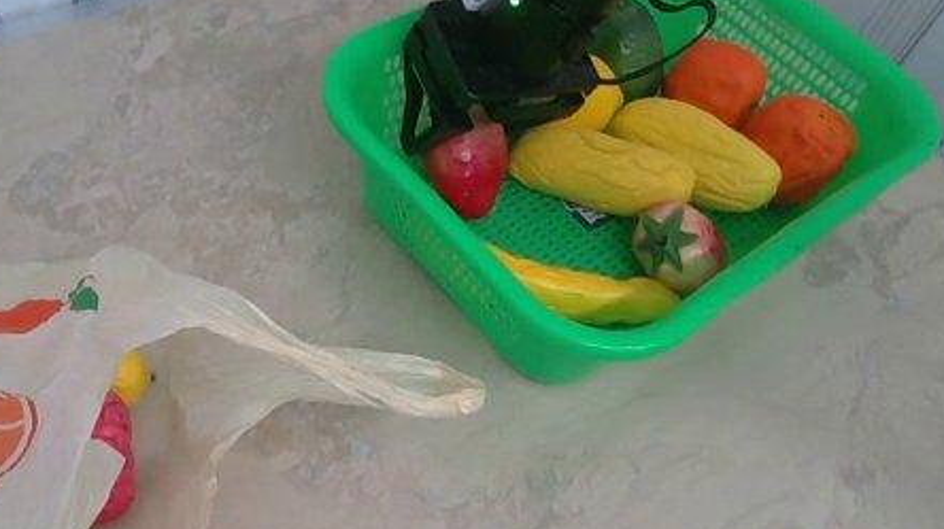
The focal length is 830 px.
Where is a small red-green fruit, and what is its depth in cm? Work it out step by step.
Position in the image: (679, 243)
Opposite edges: (642, 270), (713, 223)
Size in pixels = √((713 − 642)² + (270 − 223)²) = 85 px
True size ≈ 5.1 cm
Distance from the camera = focal length × true size ÷ size in pixels = 830 × 5.1 ÷ 85 = 49.8 cm
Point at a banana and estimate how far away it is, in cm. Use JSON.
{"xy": [581, 287], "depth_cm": 50.0}
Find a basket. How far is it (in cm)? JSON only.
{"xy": [434, 226], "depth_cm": 43.3}
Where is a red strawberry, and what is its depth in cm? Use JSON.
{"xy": [468, 166], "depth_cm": 52.8}
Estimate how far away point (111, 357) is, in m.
0.316
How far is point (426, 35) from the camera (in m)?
0.467
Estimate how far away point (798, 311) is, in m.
0.571
